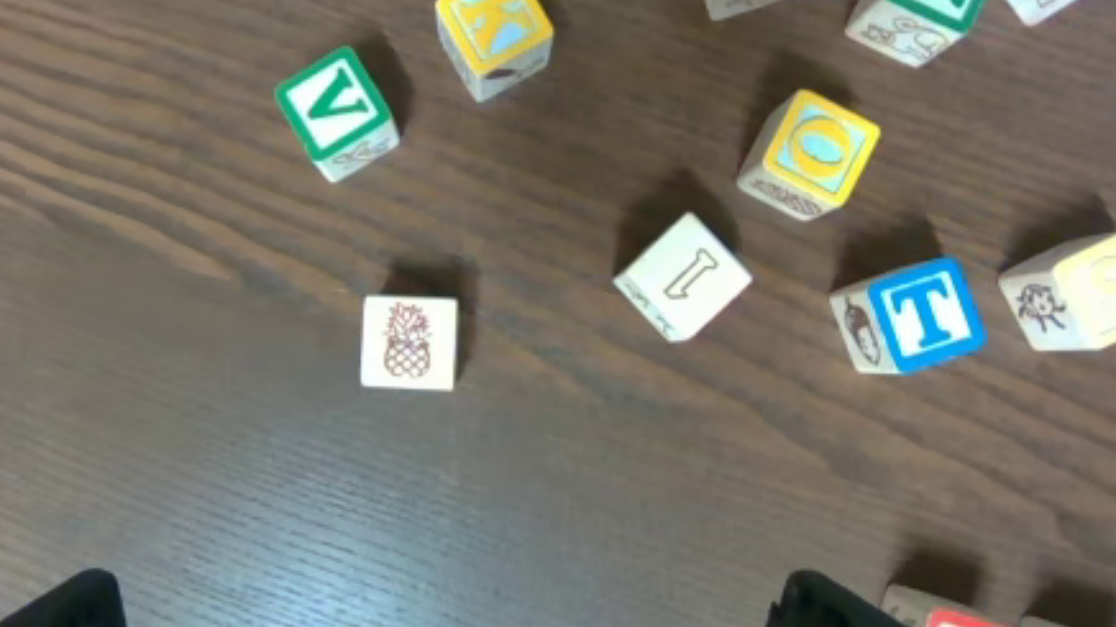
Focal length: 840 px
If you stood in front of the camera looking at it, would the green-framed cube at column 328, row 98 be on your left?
no
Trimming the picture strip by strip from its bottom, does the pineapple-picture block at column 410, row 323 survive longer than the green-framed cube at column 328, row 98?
no
